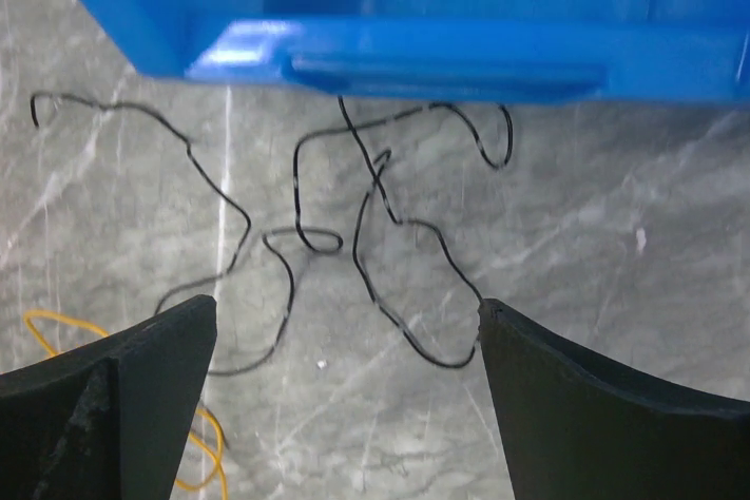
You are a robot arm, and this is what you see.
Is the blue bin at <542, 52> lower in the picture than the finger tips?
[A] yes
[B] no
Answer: B
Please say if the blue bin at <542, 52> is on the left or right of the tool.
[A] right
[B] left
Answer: A
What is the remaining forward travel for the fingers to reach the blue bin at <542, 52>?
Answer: 1.8 centimetres
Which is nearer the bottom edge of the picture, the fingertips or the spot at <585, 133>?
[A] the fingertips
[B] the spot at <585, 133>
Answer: A
